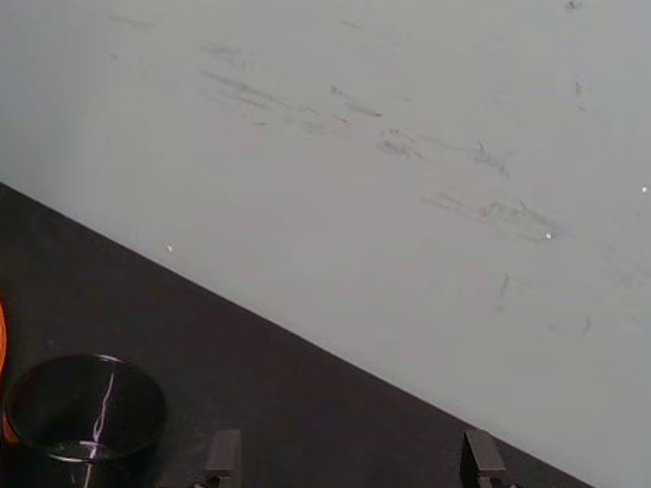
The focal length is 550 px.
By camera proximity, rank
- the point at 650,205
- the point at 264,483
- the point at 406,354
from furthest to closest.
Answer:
1. the point at 406,354
2. the point at 650,205
3. the point at 264,483

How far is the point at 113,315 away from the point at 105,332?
20 millimetres

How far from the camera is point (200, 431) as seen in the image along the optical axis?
1.034 ft

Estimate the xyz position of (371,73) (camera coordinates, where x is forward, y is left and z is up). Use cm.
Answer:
(37.7, -3.1, 11.4)

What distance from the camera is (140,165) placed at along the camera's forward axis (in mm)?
453

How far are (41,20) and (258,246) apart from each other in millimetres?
248

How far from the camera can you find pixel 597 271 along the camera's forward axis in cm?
36.7

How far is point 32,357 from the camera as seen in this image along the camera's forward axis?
322 millimetres

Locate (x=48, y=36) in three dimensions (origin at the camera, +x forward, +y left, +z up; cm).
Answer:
(44.8, 22.1, 16.4)

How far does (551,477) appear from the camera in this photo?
0.390m

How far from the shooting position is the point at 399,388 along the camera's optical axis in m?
0.425

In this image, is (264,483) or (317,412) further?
(317,412)

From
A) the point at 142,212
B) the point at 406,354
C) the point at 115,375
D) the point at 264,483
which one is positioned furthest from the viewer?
the point at 142,212

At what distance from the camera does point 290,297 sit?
441mm

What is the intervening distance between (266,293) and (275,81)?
0.535 feet

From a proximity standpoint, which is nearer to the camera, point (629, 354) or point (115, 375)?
point (115, 375)

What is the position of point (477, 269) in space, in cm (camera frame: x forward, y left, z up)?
(39.1, -10.9, -1.9)

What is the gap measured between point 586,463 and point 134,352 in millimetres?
343

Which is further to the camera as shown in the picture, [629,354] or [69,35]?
[69,35]

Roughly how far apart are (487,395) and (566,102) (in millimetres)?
218

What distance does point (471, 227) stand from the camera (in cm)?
38.4

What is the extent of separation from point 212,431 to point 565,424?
26.3 centimetres

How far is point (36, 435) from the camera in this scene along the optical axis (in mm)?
252
